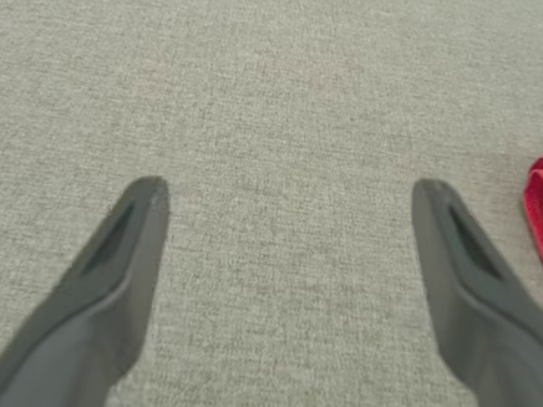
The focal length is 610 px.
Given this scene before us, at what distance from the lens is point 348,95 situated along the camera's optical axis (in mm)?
259

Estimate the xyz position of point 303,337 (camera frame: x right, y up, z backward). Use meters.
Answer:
(0.010, -0.039, -0.179)

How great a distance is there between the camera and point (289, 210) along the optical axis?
0.209 metres

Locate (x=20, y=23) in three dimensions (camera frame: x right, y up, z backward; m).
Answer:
(-0.113, 0.082, -0.269)

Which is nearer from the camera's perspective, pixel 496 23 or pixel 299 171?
pixel 299 171

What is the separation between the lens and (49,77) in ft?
0.794

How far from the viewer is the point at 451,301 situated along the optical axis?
3.38 inches

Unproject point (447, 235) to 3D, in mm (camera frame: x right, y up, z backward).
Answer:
(27, -5, -93)

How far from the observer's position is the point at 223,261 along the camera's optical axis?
7.59 inches

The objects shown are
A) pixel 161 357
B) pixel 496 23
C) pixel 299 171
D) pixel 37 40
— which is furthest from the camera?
pixel 496 23

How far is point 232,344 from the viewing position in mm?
175

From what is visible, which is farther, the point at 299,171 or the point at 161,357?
the point at 299,171

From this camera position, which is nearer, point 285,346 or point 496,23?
point 285,346

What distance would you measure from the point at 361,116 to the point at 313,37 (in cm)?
6.1

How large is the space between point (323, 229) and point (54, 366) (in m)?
0.142

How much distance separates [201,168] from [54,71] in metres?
0.081

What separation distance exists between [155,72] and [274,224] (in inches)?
3.66

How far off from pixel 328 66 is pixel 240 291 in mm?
129

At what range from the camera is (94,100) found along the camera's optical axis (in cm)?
23.5

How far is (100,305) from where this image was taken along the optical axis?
7.9cm

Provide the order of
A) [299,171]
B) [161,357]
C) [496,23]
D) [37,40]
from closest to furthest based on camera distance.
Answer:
[161,357] < [299,171] < [37,40] < [496,23]

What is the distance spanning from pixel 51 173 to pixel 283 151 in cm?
8.4

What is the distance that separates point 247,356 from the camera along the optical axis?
0.568 ft
